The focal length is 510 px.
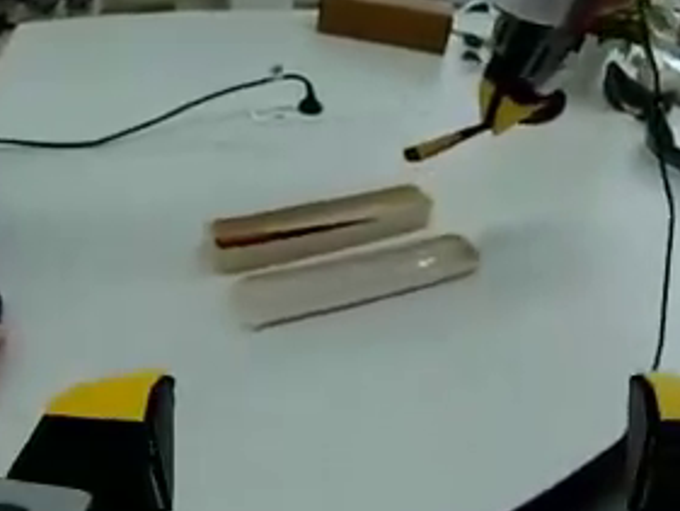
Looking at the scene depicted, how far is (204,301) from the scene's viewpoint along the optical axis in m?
0.436

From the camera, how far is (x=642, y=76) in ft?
3.125

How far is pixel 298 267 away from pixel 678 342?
381mm

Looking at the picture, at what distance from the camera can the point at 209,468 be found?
31.9 cm

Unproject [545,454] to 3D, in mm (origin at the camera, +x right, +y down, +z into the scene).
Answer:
(144, 154, 341)

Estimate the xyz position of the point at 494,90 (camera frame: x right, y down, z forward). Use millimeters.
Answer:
(133, -140, 412)

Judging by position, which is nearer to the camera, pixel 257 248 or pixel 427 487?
pixel 427 487

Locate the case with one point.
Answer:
(323,224)

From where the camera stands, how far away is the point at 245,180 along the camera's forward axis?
58.5 centimetres

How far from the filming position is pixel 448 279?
1.605ft

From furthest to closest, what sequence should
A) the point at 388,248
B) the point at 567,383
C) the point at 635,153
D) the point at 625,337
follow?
the point at 635,153 > the point at 388,248 > the point at 625,337 > the point at 567,383

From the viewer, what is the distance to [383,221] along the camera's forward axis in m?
0.524

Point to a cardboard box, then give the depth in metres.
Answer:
(383, 20), 1.035 metres

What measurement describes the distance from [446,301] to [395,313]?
0.052 meters

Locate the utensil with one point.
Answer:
(451, 136)

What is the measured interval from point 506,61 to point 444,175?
0.260m

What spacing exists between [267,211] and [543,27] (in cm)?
30.8

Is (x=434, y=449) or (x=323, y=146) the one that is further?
(x=323, y=146)

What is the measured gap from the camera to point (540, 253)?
0.533 m

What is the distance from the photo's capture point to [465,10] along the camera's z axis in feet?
3.471
